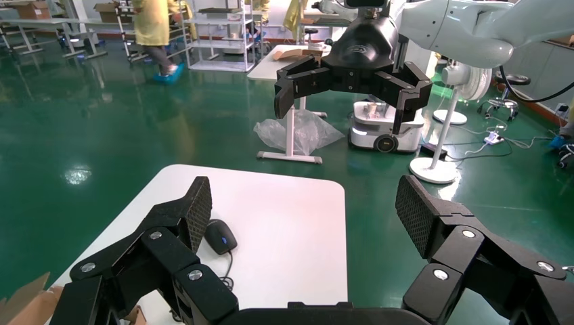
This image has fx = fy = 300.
Depth estimate for the surface at (145, 263), please. Report lengths in meters. Roughly is fine. roughly 0.10 m
